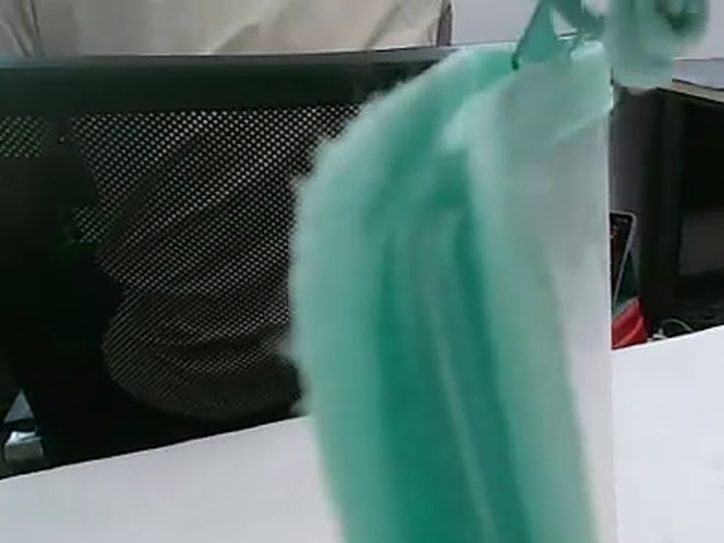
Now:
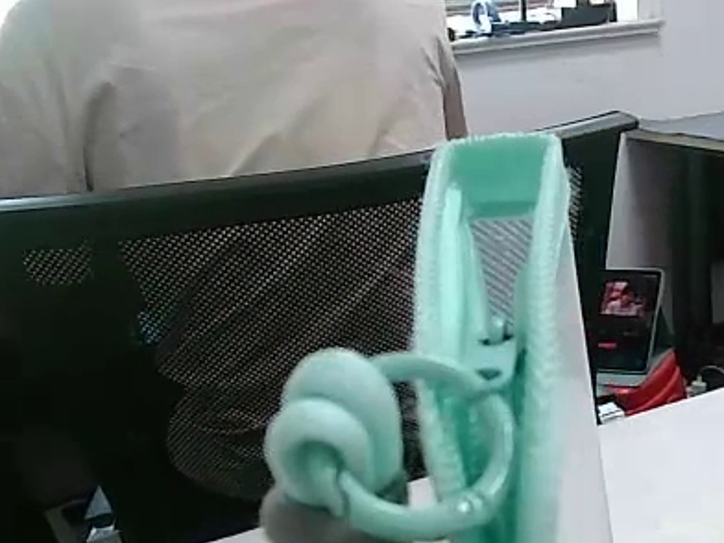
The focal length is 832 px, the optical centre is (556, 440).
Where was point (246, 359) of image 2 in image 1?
[193, 266]
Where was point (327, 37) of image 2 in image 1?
out of view
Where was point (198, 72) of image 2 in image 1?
out of view
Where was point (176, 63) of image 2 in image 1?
out of view
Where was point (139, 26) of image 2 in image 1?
out of view
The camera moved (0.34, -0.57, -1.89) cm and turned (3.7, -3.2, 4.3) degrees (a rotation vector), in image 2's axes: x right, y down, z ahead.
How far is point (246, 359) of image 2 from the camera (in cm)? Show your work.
In image 1: (193, 266)
Lens distortion: small
With the camera's turn undone = (193, 266) rotated by (-3.7, 3.2, -4.3) degrees = (241, 350)
Parallax in y = 350 - 359 = -9 px, too small to triangulate
Depth by eye ≈ 72.4 cm
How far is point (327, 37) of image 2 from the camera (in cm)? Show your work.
In image 1: out of view, so can't triangulate
Depth by eye ≈ 75.6 cm
